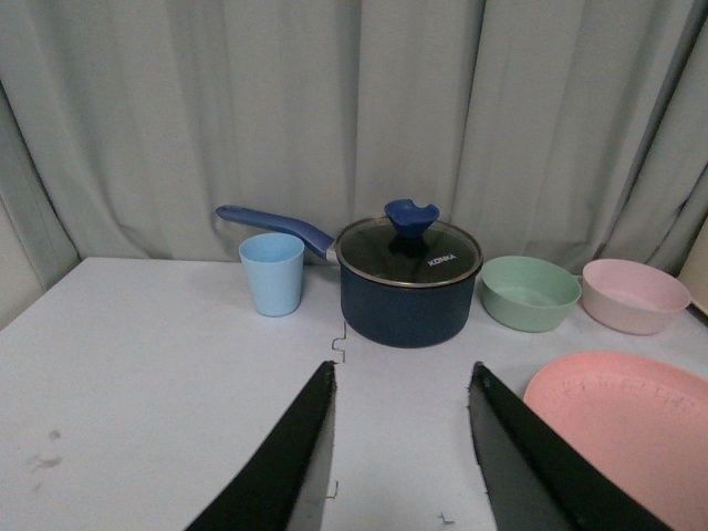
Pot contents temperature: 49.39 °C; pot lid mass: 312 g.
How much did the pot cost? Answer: I can't tell the pot's price from the photo.
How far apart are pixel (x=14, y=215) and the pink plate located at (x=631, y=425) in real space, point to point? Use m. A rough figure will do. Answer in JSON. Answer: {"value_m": 0.71}
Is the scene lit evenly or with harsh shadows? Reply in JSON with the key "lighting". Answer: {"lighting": "even"}
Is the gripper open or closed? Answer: The gripper is open.
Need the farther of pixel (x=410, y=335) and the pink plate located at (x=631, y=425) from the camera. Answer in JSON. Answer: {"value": "pixel (x=410, y=335)"}
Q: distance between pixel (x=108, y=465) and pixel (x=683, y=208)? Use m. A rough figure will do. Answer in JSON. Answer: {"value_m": 0.71}
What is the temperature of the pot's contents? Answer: The pot's contents are at 49.39 °C.
